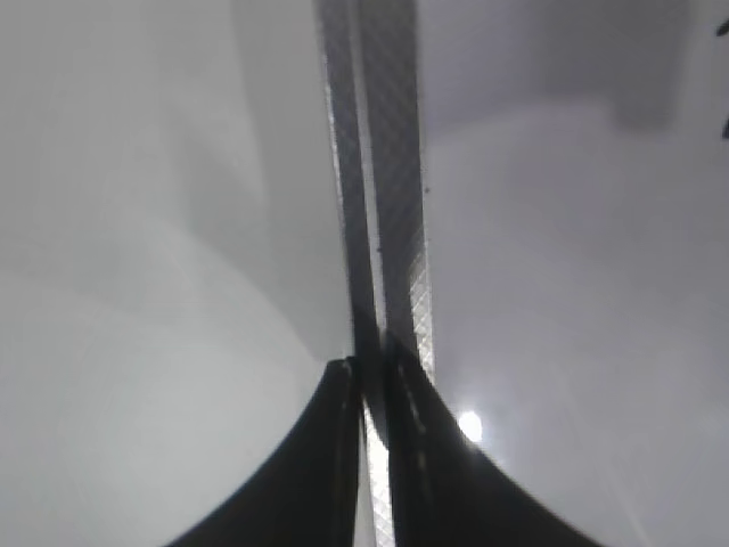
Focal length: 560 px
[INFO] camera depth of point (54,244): 133 mm
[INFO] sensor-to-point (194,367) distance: 148 mm
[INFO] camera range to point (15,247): 132 mm
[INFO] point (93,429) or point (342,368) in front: point (342,368)
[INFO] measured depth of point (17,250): 132 mm
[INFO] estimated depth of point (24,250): 133 mm
